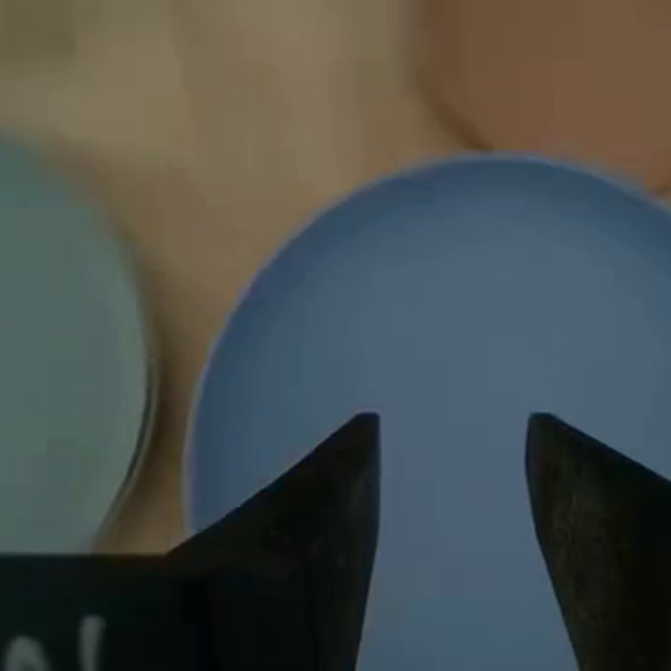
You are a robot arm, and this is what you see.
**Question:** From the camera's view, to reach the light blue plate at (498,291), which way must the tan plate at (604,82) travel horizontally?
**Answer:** left

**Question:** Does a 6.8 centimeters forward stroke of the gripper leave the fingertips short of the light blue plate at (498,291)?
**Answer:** yes

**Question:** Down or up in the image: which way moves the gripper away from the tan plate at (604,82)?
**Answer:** down

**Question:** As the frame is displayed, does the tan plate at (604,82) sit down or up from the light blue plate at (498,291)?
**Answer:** up

